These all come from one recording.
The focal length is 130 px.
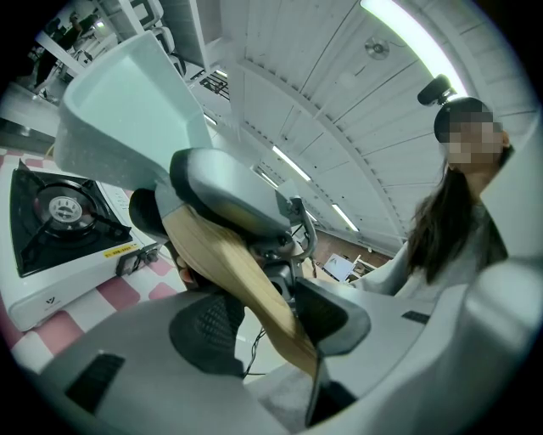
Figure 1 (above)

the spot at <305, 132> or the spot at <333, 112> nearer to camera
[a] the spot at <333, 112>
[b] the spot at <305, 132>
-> a
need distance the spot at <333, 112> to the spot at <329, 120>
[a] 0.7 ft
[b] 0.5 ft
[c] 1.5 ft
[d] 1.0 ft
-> b
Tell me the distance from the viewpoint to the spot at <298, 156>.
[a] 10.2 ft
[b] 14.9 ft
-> a
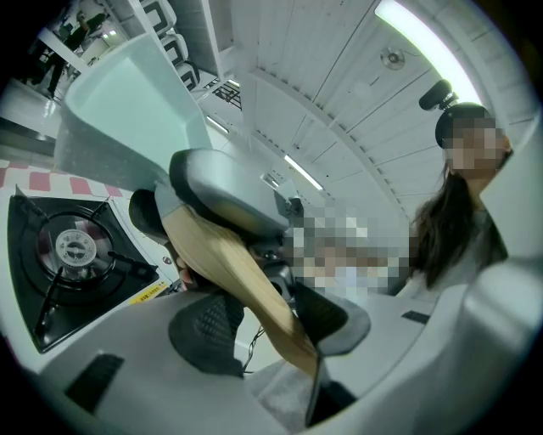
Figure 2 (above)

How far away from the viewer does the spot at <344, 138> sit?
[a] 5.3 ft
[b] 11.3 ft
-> a
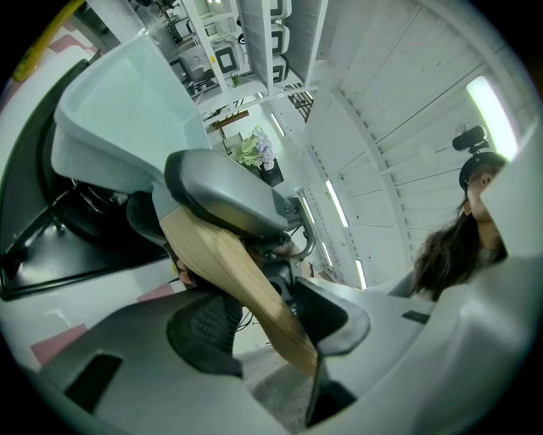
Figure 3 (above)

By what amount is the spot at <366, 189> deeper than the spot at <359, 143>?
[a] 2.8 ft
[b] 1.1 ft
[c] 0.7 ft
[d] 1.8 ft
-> b
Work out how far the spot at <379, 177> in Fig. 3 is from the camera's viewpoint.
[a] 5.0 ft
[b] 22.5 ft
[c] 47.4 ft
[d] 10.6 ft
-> a
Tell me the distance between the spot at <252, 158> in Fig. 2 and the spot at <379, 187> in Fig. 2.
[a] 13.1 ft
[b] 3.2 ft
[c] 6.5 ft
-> a
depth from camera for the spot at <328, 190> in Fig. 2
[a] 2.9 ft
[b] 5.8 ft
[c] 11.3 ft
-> c
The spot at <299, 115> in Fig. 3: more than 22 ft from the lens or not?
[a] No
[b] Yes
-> a
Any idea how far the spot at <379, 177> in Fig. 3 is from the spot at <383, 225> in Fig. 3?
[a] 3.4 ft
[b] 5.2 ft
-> a
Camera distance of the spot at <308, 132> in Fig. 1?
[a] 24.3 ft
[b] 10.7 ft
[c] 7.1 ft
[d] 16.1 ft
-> c
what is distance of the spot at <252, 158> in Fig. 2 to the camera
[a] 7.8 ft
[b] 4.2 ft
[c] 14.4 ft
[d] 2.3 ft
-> c
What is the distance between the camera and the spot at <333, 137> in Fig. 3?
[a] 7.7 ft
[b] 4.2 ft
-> a
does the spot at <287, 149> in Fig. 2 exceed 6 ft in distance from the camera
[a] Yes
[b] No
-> a
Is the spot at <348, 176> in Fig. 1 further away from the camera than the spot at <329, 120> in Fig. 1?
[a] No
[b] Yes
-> b
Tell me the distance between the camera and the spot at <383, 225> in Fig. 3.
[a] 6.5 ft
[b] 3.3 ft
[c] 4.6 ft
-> a
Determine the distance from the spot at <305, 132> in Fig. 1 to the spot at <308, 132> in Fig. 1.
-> 0.2 ft
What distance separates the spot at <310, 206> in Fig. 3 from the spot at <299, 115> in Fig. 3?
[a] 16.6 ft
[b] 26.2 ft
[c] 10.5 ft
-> c
